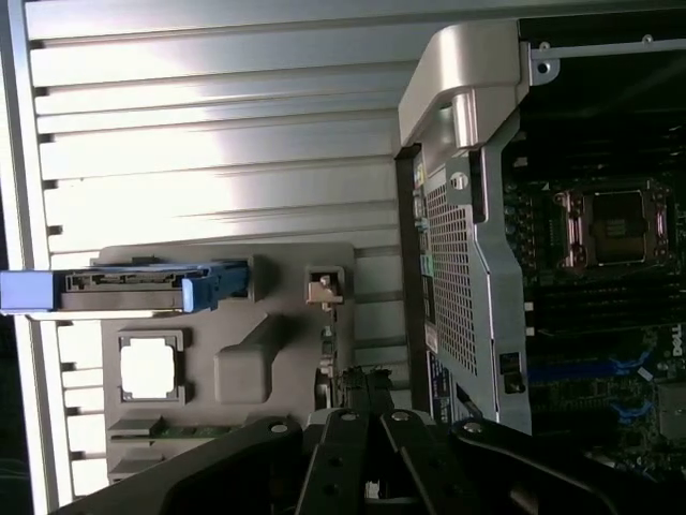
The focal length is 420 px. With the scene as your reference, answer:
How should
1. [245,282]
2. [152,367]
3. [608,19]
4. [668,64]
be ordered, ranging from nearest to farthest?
[608,19], [668,64], [245,282], [152,367]

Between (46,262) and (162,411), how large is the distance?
0.542 ft

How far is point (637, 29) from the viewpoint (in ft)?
0.651

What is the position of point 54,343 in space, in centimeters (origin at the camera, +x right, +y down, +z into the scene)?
(-25.4, 7.1, 36.8)

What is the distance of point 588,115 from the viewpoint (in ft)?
1.122

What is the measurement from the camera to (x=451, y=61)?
200mm

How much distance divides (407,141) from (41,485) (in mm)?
429

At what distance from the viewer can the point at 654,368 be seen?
0.355 m

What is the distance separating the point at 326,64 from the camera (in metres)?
0.361

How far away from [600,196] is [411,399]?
23.4 centimetres

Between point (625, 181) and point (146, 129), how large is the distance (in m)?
0.410

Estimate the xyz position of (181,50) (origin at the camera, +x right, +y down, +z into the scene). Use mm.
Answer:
(-138, -183, 361)

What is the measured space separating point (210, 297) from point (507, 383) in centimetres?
15.3

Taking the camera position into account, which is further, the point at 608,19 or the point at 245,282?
the point at 245,282

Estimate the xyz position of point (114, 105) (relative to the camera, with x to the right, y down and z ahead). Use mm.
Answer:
(-198, -137, 364)

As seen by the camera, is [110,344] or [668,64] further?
[110,344]

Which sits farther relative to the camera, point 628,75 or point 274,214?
point 274,214

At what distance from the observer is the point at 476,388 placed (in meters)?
0.232

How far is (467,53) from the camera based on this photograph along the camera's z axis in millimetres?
197

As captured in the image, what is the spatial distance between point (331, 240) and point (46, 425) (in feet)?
0.990

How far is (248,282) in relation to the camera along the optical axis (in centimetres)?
32.5

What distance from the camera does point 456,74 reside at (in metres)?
0.200

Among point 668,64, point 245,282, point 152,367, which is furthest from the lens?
point 152,367
